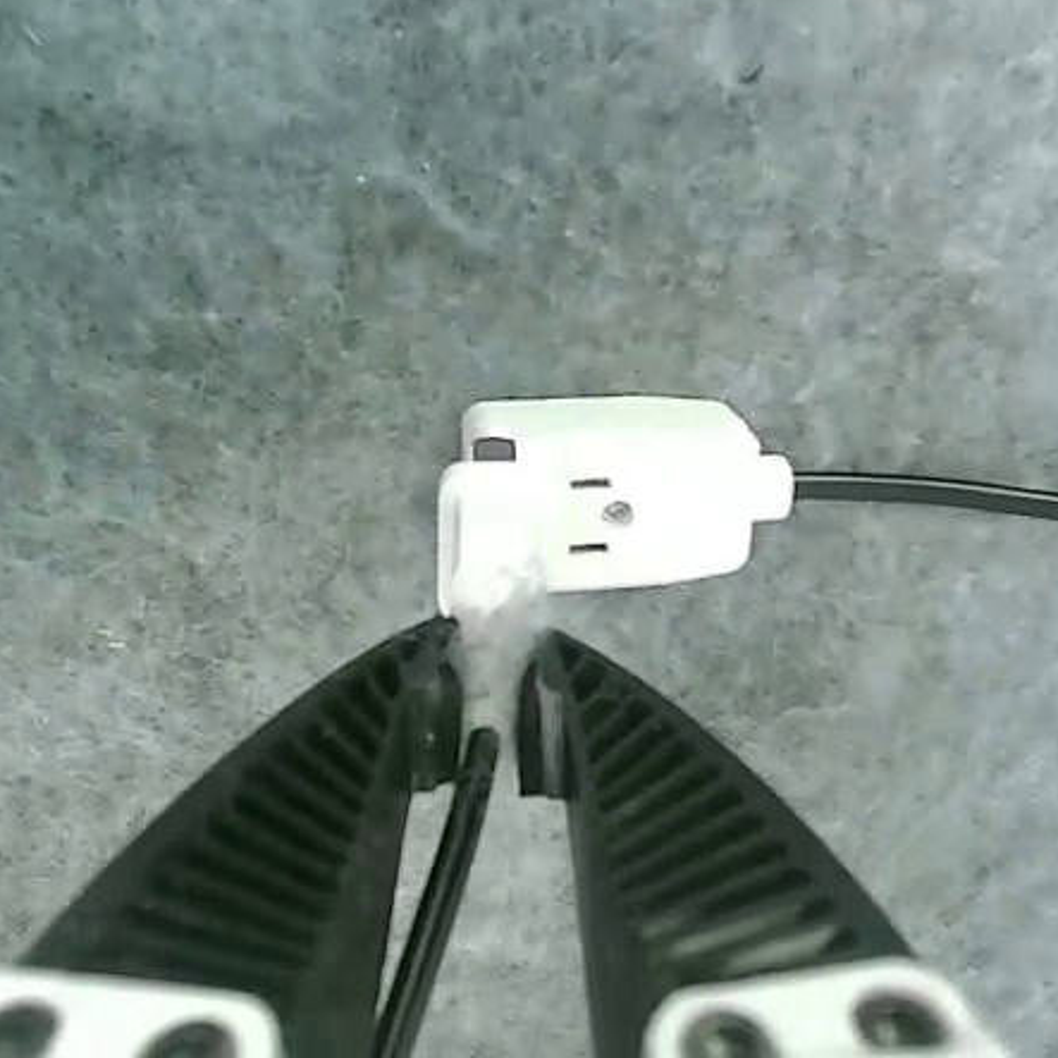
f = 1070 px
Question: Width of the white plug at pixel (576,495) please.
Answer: About 0.033 metres.

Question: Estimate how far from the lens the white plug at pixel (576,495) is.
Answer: About 0.178 metres.

